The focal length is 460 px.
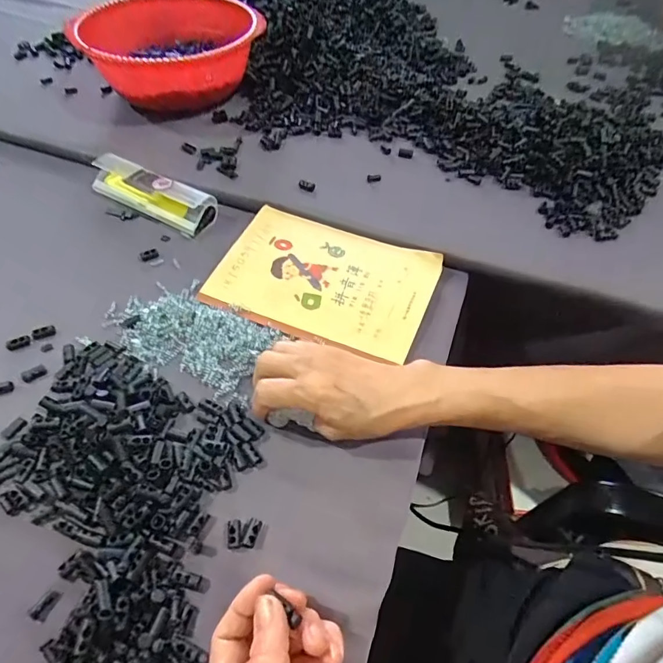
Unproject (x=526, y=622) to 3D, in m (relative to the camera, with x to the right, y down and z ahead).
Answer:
(0.153, 0.228, 0.363)

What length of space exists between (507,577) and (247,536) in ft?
0.776

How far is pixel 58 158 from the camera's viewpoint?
58.4 cm

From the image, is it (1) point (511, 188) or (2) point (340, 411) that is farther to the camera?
(1) point (511, 188)

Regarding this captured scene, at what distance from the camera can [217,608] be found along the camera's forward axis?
299 mm

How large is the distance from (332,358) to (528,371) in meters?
0.150

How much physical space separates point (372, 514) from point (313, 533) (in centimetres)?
4.4

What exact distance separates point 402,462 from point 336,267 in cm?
20.6

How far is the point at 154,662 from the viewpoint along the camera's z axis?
270mm

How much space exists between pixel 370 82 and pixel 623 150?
342 mm

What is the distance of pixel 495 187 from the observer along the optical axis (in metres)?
0.560

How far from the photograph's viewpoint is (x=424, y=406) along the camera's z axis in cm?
33.1

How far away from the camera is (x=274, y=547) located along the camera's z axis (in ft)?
1.051

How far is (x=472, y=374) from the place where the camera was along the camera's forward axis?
13.92 inches

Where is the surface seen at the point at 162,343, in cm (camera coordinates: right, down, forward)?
(-15.3, 1.1, 42.0)

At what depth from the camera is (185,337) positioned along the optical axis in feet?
1.389

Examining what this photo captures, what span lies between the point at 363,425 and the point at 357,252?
0.698ft

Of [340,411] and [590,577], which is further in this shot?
[590,577]

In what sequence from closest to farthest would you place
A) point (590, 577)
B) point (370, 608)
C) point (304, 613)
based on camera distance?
point (304, 613) < point (370, 608) < point (590, 577)

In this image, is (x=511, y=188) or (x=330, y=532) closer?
(x=330, y=532)

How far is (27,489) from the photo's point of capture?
0.339m

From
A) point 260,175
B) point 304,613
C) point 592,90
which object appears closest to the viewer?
point 304,613

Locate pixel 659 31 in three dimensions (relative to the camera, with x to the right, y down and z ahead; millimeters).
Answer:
(596, -544, 840)
